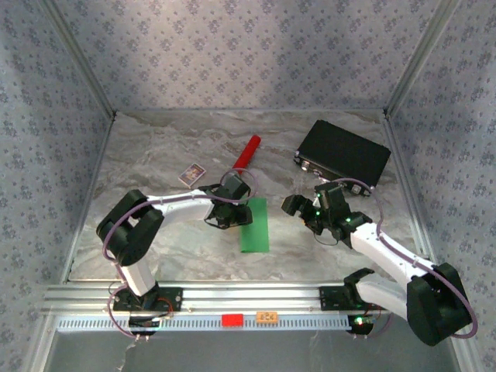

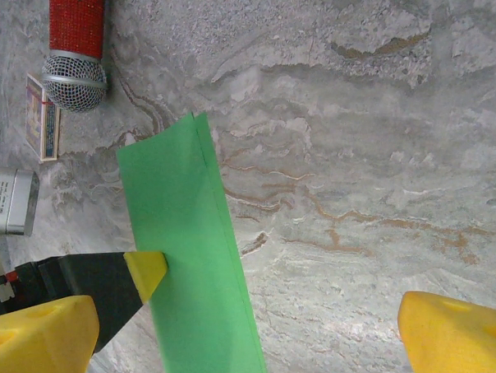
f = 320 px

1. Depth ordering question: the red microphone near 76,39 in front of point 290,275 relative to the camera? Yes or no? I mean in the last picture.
no
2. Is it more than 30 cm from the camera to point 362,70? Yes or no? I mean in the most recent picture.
no
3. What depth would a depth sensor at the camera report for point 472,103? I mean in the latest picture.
11.5 cm
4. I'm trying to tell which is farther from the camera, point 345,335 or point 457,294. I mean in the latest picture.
point 345,335
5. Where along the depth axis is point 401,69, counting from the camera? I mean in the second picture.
12.8 cm
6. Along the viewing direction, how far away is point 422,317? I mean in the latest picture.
8.3 cm
